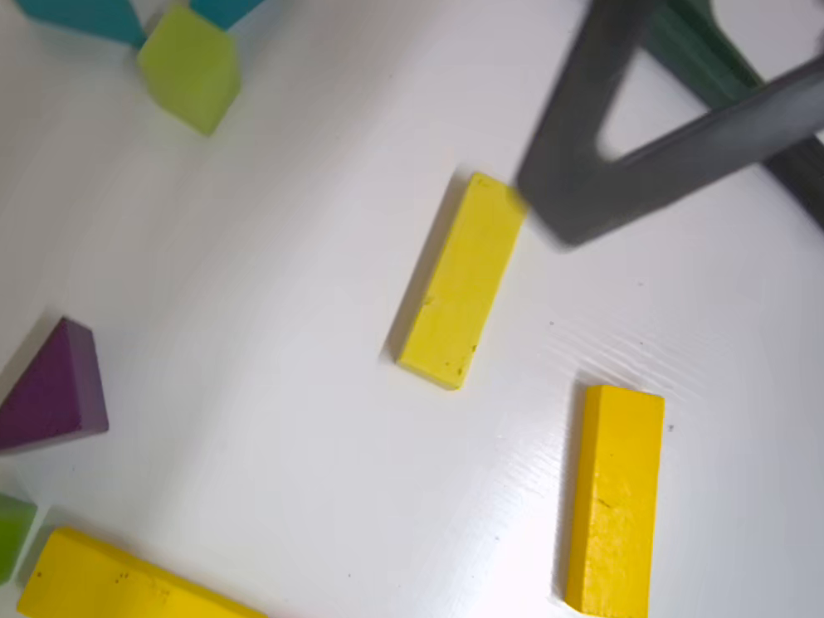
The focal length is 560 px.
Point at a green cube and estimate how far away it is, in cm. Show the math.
Position in the image: (187, 55)
Opposite edges: (164, 109), (217, 28)
Size in pixels = sqrt((217 - 164)^2 + (109 - 28)^2) = 97 px
Real size ≈ 4.0 cm
Depth = focal length * real size / size in pixels = 560 * 4.0 / 97 = 23.1 cm
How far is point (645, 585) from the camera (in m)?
0.231
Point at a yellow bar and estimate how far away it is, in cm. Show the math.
Position in the image: (623, 419)
Opposite edges: (574, 500), (654, 507)
Size in pixels = sqrt((654 - 574)^2 + (507 - 500)^2) = 80 px
Real size ≈ 3.3 cm
Depth = focal length * real size / size in pixels = 560 * 3.3 / 80 = 23.1 cm
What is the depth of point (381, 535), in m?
0.236
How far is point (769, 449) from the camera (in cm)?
25.9
